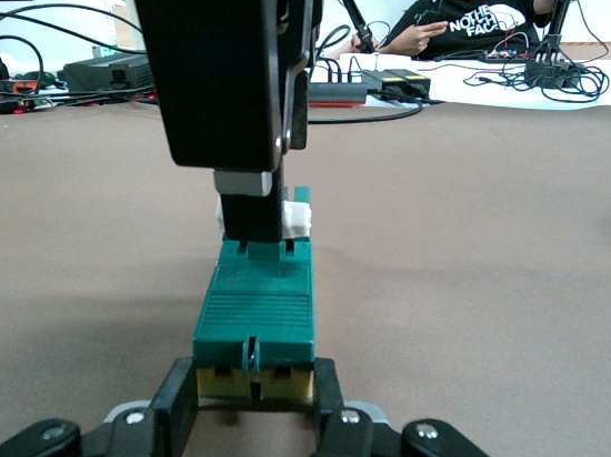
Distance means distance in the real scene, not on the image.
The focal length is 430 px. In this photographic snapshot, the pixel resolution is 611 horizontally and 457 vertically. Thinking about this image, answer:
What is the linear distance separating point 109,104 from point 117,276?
1.660ft

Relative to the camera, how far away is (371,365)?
0.579ft

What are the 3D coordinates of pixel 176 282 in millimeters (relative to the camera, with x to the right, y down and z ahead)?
(-70, 29, 229)

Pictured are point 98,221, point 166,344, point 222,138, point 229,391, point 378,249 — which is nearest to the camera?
point 222,138

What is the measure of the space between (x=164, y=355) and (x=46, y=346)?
55mm

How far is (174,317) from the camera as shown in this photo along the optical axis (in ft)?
0.665

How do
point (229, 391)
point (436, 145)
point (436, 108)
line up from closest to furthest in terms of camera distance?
point (229, 391)
point (436, 145)
point (436, 108)

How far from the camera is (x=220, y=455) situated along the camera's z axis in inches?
5.43

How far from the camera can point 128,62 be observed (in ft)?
2.290

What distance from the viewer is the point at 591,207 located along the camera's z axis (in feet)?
1.035

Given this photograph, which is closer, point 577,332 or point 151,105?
point 577,332

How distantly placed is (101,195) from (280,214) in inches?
9.33

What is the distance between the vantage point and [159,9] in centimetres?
10.3

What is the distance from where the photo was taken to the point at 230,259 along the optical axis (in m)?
0.188

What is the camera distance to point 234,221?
15.9 centimetres

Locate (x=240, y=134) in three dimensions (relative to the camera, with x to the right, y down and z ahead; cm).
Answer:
(-1.8, -2.6, 12.0)

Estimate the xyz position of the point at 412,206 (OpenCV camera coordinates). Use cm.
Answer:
(7.8, -1.6, 31.7)

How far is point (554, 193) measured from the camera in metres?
0.341

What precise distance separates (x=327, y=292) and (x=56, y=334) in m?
0.130

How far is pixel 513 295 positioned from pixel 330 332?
0.099m

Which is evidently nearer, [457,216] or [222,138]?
[222,138]

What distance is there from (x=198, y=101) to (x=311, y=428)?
0.113 m

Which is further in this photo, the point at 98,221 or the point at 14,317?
the point at 98,221
